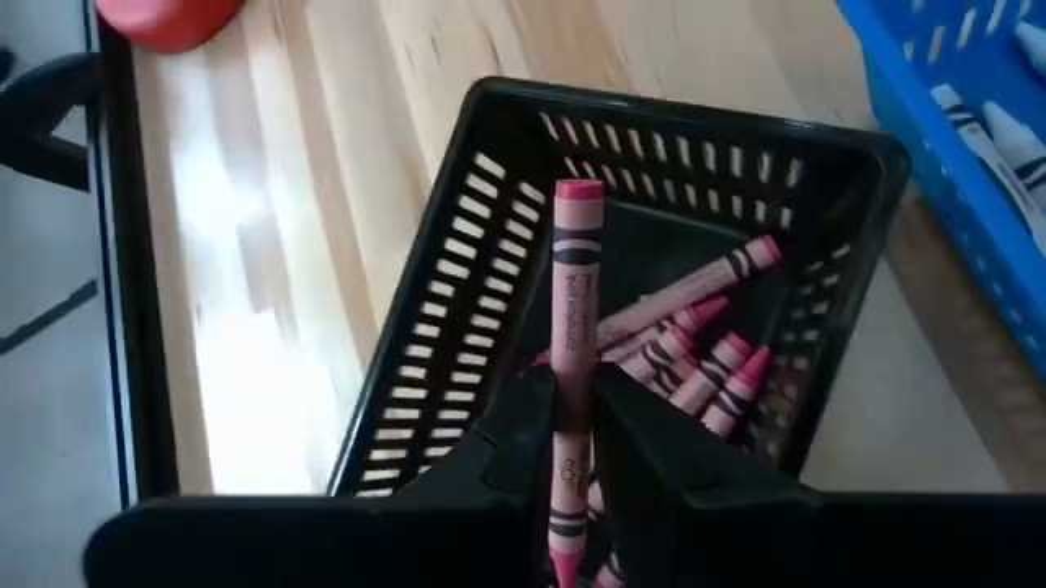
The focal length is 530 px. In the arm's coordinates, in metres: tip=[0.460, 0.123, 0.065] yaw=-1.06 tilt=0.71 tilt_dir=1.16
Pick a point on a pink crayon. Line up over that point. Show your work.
Pink crayon: at (571, 327)
Spot straight below the gripper: (662, 395)
Error right in the image ≈ 0.007 m, after correcting for the viewing angle (in raw pixels, the point is left of the landing spot)
Error up in the image ≈ 0.011 m
Image right, in the arm's axes = (cos(yaw), sin(yaw)) = (cos(-1.06), sin(-1.06)) = (0.489, -0.872)
Image up, in the arm's axes = (-sin(yaw), cos(yaw)) = (0.872, 0.489)
Move = error right × image right + error up × image up = 0.007 × (0.489, -0.872) + 0.011 × (0.872, 0.489) = (0.013, -0.001) m
Goal = tip + move = (0.460, 0.123) + (0.013, -0.001) = (0.473, 0.122) m
Distance to move = √(0.013² + (-0.001)²) = 0.013 m
Already lined up (within 0.02 m)? 0.013 < 0.02, so yes
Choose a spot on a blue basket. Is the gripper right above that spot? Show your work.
Blue basket: at (966, 113)
Spot straight below the gripper: (662, 395)
Error right in the image ≈ 0.089 m
Error up in the image ≈ 0.073 m
Image right, in the arm's axes = (cos(yaw), sin(yaw)) = (cos(-1.06), sin(-1.06)) = (0.489, -0.872)
Image up, in the arm's axes = (-sin(yaw), cos(yaw)) = (0.872, 0.489)
Move = error right × image right + error up × image up = 0.089 × (0.489, -0.872) + 0.073 × (0.872, 0.489) = (0.107, -0.042) m
Goal = tip + move = (0.460, 0.123) + (0.107, -0.042) = (0.567, 0.081) m
Distance to move = √(0.107² + (-0.042)²) = 0.115 m
Lined up (within 0.02 m)? 0.115 ≥ 0.02, so no
